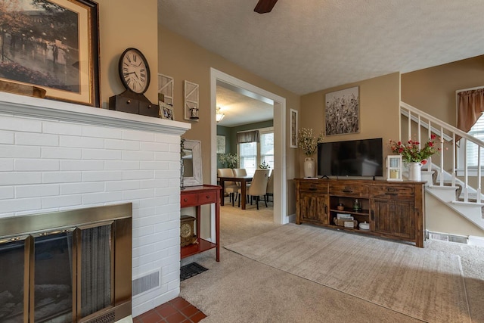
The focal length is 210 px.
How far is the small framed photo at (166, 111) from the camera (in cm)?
183.1
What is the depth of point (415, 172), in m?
2.955
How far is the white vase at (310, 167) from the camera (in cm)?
388.9
